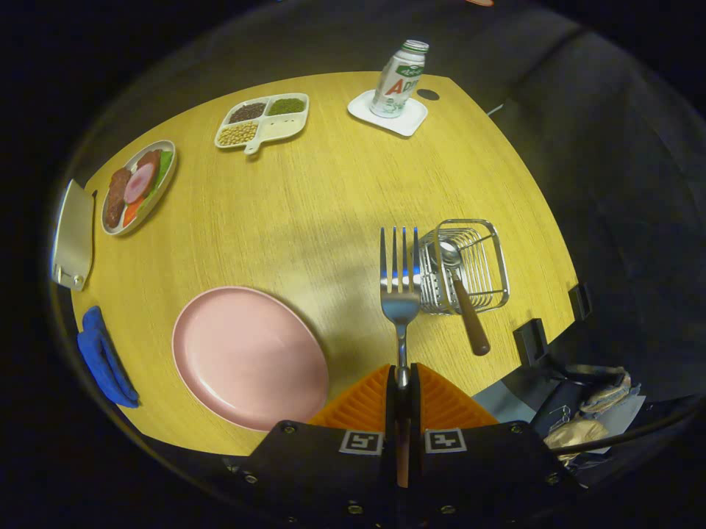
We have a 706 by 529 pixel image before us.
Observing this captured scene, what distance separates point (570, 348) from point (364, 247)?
1154 millimetres

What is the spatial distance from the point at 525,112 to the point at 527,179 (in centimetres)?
42.5

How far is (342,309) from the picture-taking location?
284 mm

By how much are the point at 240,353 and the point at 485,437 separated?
27.3cm

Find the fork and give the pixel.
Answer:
(400, 283)

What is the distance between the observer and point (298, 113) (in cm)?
33.6

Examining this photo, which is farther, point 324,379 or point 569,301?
point 569,301

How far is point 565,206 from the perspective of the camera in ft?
1.790

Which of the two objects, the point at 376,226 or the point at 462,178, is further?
the point at 462,178

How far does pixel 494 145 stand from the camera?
39.7 cm

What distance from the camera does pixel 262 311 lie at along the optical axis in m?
0.263

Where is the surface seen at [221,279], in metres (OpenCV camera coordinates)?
(-0.170, 0.019, 0.276)

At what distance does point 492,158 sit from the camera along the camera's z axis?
0.384m

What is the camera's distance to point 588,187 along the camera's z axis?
1.397 ft

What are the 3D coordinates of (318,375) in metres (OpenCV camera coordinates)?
(-0.046, 0.145, 0.251)

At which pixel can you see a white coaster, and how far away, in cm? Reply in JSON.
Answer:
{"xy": [406, 122], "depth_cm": 36.7}

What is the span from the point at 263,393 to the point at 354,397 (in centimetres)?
20.7

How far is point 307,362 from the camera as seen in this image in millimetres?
255

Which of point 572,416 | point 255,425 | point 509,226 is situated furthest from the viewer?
point 572,416
